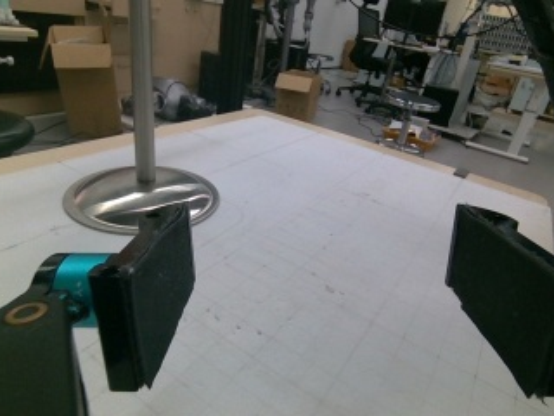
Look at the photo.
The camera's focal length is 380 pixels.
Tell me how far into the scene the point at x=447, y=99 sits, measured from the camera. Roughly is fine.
344 cm

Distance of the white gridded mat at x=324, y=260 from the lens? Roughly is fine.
33 cm

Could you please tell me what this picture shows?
It shows a robot gripper's two black fingers open above a white tabletop with faint grid lines, with a round metal base and pole on the table and a cluttered workspace behind it.

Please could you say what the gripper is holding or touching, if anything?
The gripper is open and isn't holding anything.

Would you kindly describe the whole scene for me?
Two black gripper fingers, one with a teal part beside it, are spread apart over a white table surface marked with faint lines. A shiny metal pole on a round base stands on the left side of the table. Behind it is a busy lab or workshop with cardboard boxes, chairs, desks and other equipment.

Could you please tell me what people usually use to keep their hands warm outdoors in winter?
Gloves or mittens.

